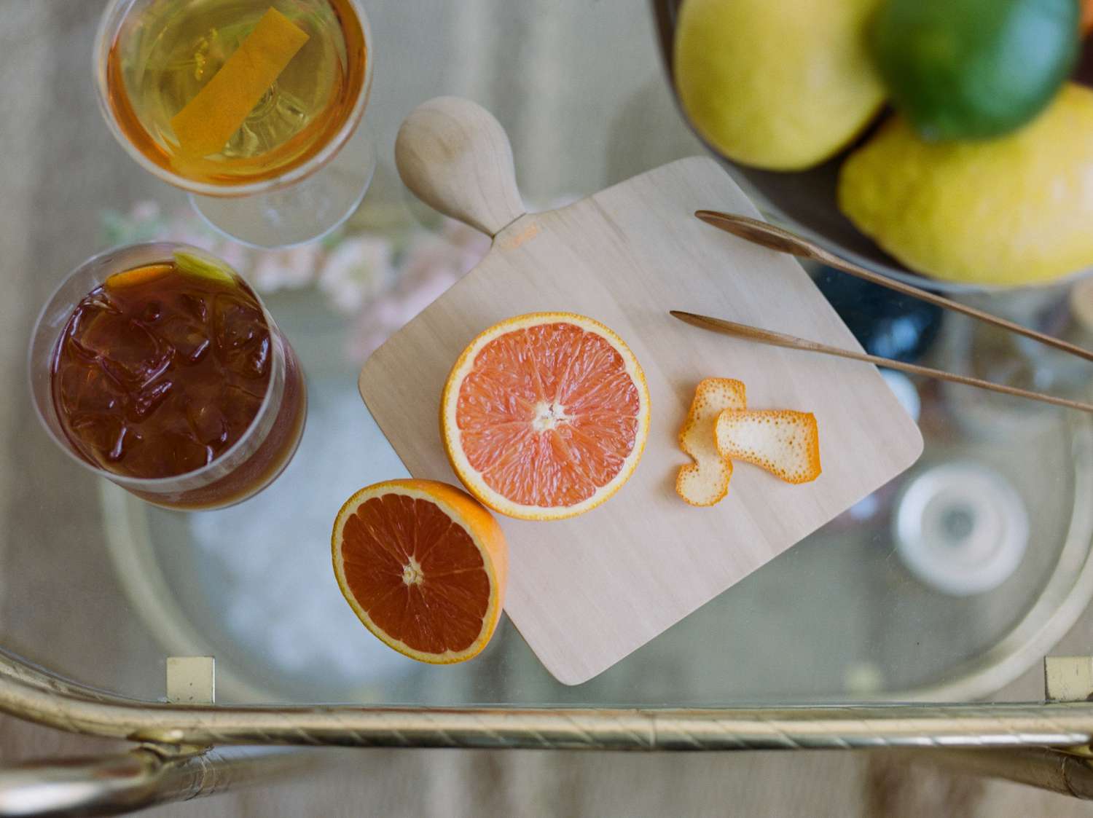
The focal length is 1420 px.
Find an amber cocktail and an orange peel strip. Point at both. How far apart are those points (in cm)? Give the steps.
Amber cocktail: at (168, 377), depth ≈ 47.8 cm
Orange peel strip: at (237, 85), depth ≈ 47.9 cm
Difference in the image plane ≈ 10.1 cm
Depth difference = 47.9 - 47.8 = 0.1 cm
Distance = √(difference in the image plane² + depth difference²) = √(10.1² + 0.1²) = 10.1 cm
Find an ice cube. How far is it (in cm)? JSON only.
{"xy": [124, 349], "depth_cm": 47.8}
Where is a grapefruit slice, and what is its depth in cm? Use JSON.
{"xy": [546, 415], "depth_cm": 48.8}
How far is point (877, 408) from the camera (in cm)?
50.9
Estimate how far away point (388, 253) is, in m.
0.54
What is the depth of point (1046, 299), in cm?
53.0
